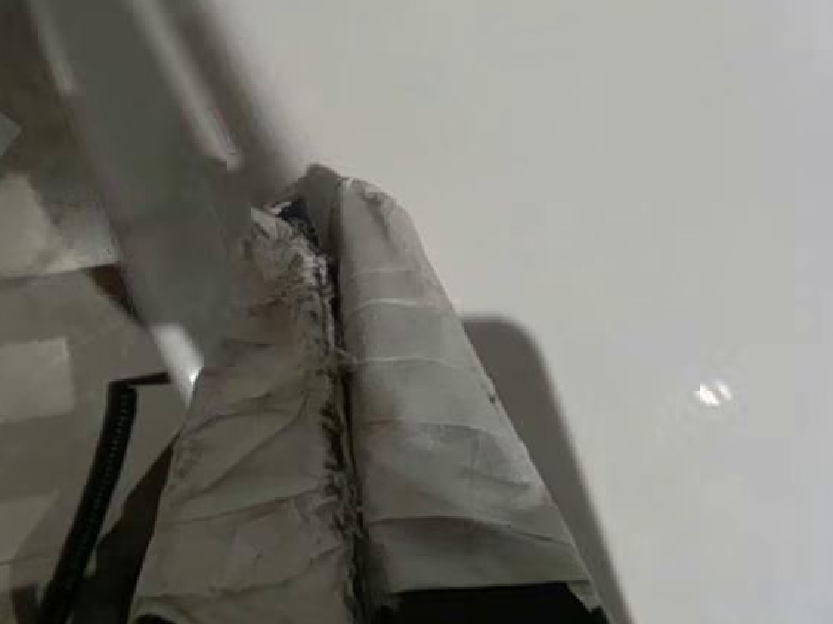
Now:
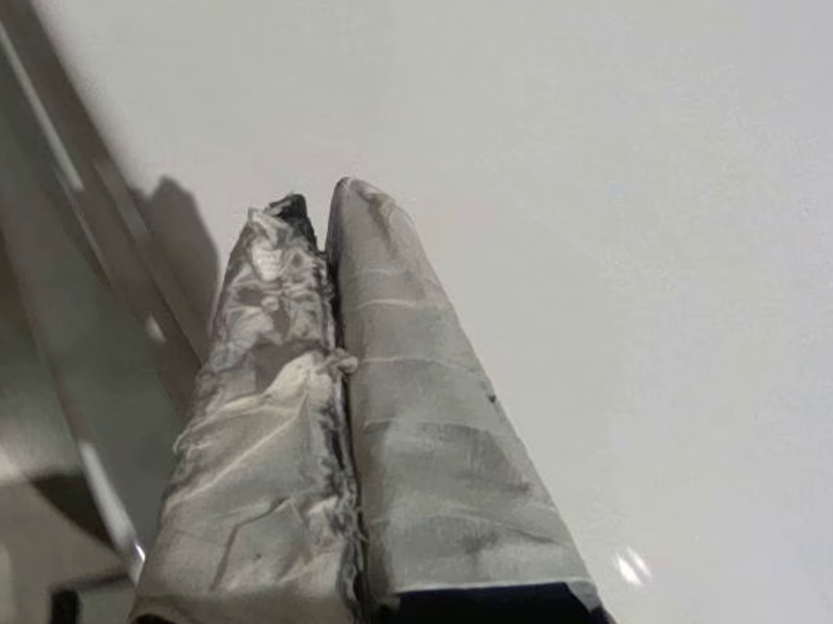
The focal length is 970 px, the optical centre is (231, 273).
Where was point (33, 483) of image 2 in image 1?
[90, 274]
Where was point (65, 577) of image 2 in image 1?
[123, 375]
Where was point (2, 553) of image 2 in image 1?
[60, 341]
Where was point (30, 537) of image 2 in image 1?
[88, 327]
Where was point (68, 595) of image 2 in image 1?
[126, 388]
